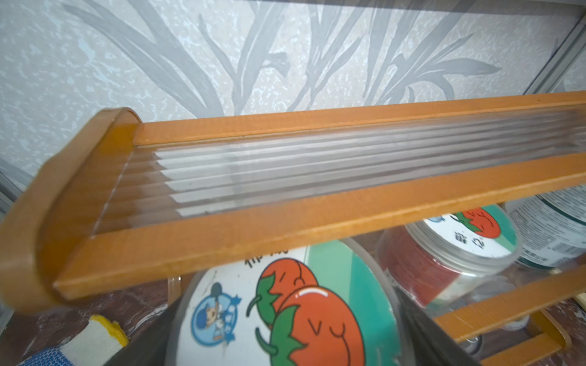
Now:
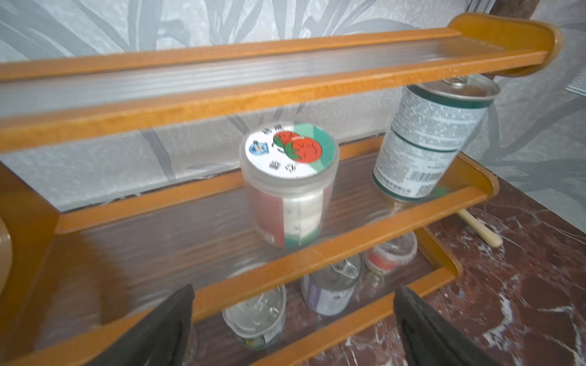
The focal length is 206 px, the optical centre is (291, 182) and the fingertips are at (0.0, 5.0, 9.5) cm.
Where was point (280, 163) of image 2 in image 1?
[465, 236]
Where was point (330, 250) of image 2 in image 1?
[477, 320]
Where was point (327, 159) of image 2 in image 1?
[512, 237]
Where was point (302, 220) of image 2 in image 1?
[463, 290]
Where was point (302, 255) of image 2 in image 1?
[445, 321]
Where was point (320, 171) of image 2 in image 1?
[513, 251]
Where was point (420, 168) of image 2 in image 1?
[571, 242]
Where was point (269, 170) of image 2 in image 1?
[458, 242]
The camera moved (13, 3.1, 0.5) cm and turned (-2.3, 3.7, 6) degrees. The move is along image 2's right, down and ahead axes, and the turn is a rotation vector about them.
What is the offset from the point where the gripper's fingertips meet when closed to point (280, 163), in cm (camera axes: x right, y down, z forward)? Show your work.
In image 1: (465, 236)
Lens distortion: small
Corrected for the turn = (465, 236) rotated by (2.3, -3.7, -6) degrees = (446, 208)
Disparity in x = 446 − 280 = 166 px
Pixels from centre = 446 − 291 = 155 px
Depth = (focal length × move right − pixels from centre × move ahead) / disparity = (206 × 13 − 155 × 0.5) / 166 = (2678 − 77.5) / 166 = 2600.5 / 166 = 15.7 cm
Right of the camera ≈ -0.9 cm
Down from the camera ≈ -1.3 cm
Offset = (right, down, depth) − fingertips = (-0.9, -1.3, 15.7) − (0.0, 5.0, 9.5) = (-0.9, -6.3, 6.2) cm
Is that point where the fingertips would close? no
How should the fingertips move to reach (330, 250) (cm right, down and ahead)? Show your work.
In image 1: (477, 320)
Lens distortion: small
Corrected for the turn = (477, 320) rotated by (2.3, -3.7, -6) degrees = (462, 284)
Disparity in x = 462 − 330 = 132 px
Pixels from centre = 462 − 291 = 171 px
Depth = (focal length × move right − pixels from centre × move ahead) / disparity = (206 × 13 − 171 × 0.5) / 132 = (2678 − 85.5) / 132 = 2592.5 / 132 = 19.6 cm
Right of the camera ≈ 3.7 cm
Down from the camera ≈ 6.1 cm
Offset = (right, down, depth) − fingertips = (3.7, 6.1, 19.6) − (0.0, 5.0, 9.5) = (3.7, 1.1, 10.1) cm
Is that point where the fingertips would close? no
